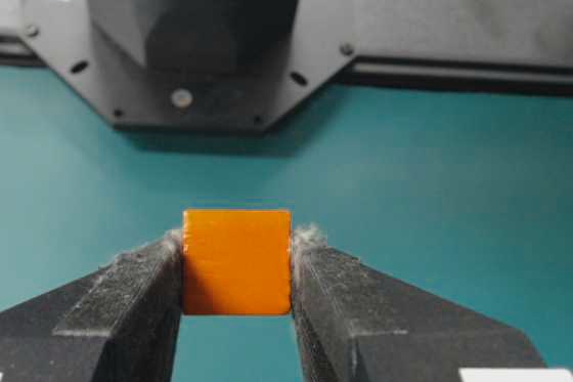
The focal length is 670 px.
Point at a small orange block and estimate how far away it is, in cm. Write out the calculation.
Location: (237, 261)
Edges: (236, 314), (237, 210)
Size in pixels = √((237 - 236)² + (314 - 210)²) = 104 px
Actual size ≈ 2.4 cm
Distance from the camera = focal length · actual size / size in pixels = 670 · 2.4 / 104 = 15.5 cm
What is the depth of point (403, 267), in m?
0.338
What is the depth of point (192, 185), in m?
0.348
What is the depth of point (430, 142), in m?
0.376
